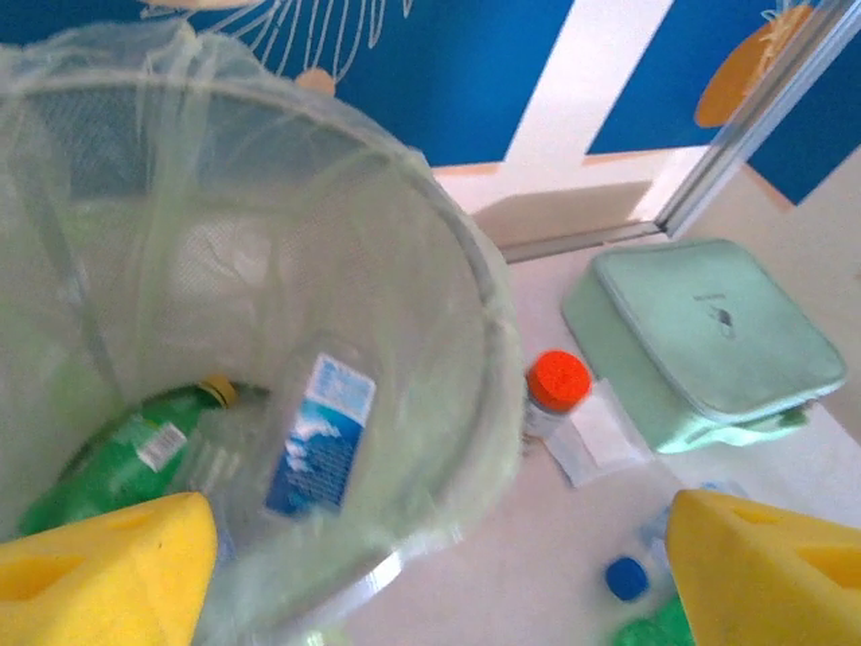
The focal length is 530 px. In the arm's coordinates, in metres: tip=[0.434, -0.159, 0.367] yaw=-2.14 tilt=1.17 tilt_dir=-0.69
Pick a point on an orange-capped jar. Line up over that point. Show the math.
Orange-capped jar: at (557, 377)
Where the gripper would land: (373, 607)
Gap right in the image ≈ 0.169 m
Gap up in the image ≈ 0.217 m
Image right, in the arm's axes = (cos(yaw), sin(yaw)) = (cos(-2.14), sin(-2.14)) = (-0.539, -0.842)
Image up, in the arm's axes = (-sin(yaw), cos(yaw)) = (0.842, -0.539)
Move = gap right × image right + gap up × image up = 0.169 × (-0.539, -0.842) + 0.217 × (0.842, -0.539) = (0.092, -0.259) m
Target = tip + move = (0.434, -0.159) + (0.092, -0.259) = (0.526, -0.418) m
Distance to move = √(0.092² + (-0.259)²) = 0.275 m
Already lined up (within 0.02 m)? 0.275 ≥ 0.02, so no
